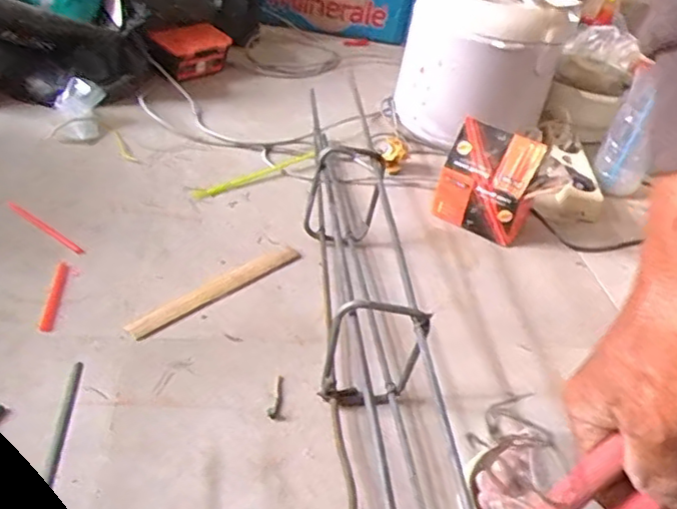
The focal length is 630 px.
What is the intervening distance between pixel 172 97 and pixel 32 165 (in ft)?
1.01

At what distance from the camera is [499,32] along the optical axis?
1.00 m

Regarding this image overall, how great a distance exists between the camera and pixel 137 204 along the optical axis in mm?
846

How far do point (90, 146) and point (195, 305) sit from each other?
1.216 ft

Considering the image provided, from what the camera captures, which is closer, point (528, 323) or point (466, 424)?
point (466, 424)

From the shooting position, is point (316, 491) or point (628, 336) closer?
point (628, 336)

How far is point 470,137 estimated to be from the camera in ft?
2.85

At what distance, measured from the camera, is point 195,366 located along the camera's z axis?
63.7cm

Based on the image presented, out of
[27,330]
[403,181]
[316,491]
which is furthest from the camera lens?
[403,181]

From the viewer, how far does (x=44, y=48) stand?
100.9cm

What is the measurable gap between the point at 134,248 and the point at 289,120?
1.469 ft

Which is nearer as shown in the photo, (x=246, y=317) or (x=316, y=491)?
(x=316, y=491)

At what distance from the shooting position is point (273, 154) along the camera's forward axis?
1000mm

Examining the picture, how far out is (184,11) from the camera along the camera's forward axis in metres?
1.26

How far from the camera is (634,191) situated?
109.1 cm

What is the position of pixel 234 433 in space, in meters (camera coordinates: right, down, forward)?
(-0.096, 0.165, 0.584)

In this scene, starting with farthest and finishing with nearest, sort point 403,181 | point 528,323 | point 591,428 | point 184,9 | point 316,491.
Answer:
point 184,9 → point 403,181 → point 528,323 → point 316,491 → point 591,428

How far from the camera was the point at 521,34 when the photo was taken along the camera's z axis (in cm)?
99.4

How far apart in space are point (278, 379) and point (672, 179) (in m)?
0.47

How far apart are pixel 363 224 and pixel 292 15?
934mm

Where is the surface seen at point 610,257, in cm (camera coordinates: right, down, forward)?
(38.7, 0.4, 89.8)

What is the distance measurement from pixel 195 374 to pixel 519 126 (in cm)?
74.4

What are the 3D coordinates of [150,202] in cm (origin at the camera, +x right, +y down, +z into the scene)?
(-25.5, -7.0, 85.7)
